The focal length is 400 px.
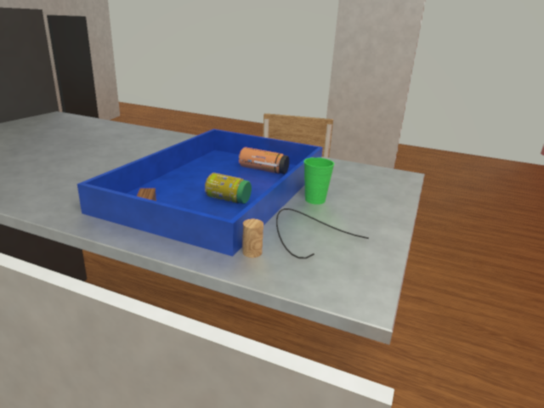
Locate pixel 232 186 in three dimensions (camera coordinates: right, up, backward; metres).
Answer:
(-0.098, 0.043, -1.001)

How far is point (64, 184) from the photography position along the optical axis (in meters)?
1.09

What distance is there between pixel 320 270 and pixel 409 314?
1552mm

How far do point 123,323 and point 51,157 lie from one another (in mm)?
996

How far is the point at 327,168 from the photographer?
3.327ft

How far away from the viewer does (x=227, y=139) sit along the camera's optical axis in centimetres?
140.2

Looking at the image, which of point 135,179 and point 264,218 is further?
point 135,179

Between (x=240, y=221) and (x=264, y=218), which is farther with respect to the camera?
(x=264, y=218)

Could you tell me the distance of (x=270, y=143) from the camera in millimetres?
1341

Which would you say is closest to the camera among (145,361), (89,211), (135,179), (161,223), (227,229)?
(145,361)

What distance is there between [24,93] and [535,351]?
2.58 metres

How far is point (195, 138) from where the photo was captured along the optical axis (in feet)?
4.28

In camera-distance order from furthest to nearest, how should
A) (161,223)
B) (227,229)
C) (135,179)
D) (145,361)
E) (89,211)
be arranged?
(135,179) → (89,211) → (161,223) → (227,229) → (145,361)

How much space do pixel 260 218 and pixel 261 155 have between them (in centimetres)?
37.2

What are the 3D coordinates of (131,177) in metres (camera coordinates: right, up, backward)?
(-0.370, 0.070, -1.062)

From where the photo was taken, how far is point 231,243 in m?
0.80

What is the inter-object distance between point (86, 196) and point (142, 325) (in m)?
0.54

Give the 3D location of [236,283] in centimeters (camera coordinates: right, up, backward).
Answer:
(-6.4, -14.4, -73.0)

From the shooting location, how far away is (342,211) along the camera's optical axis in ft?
3.39

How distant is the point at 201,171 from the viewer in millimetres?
1235

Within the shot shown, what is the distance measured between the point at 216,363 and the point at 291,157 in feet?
3.11

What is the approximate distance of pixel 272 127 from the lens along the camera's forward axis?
8.097 feet
